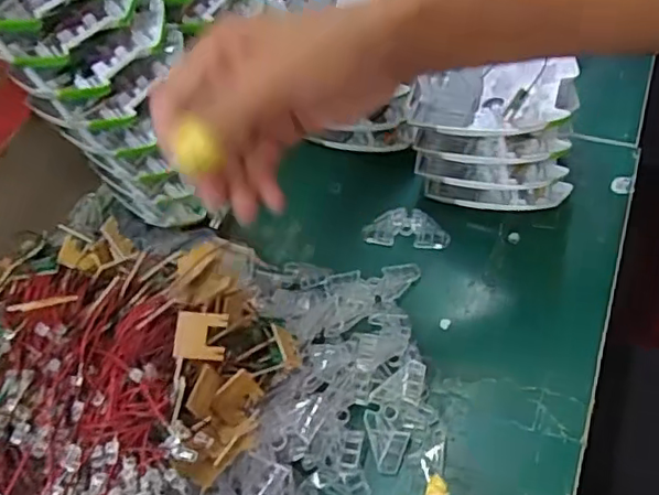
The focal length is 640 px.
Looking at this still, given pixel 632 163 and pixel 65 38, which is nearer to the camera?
pixel 65 38

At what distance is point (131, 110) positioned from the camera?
17.59 inches

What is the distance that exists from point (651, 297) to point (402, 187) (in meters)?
0.658

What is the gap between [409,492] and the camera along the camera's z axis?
38.2 centimetres

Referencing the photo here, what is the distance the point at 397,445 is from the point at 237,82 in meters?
0.232

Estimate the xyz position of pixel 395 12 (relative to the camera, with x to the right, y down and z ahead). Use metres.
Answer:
(0.031, -0.107, 0.291)

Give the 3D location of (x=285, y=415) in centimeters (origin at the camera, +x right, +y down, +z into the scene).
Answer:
(-2.3, 9.6, 37.8)

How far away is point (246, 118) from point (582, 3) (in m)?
0.187

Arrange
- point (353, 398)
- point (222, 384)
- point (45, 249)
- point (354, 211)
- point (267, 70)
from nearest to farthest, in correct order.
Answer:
point (267, 70)
point (222, 384)
point (353, 398)
point (45, 249)
point (354, 211)

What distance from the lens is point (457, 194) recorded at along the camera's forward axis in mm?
477

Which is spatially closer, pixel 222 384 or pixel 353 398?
pixel 222 384

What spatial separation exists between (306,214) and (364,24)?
0.844ft

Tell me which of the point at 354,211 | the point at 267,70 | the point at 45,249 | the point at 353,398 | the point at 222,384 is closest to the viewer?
the point at 267,70

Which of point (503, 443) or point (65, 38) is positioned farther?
point (65, 38)

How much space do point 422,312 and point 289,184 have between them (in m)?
0.160

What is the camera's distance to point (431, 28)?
303 mm

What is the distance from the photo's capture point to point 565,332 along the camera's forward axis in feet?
1.749

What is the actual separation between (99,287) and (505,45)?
28.5cm

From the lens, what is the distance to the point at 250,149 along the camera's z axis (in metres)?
0.331

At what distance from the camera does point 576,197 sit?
494mm

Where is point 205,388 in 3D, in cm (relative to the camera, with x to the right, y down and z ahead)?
(-6.3, 7.3, 34.7)

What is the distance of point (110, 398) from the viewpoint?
330 mm

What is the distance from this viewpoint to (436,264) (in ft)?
1.804
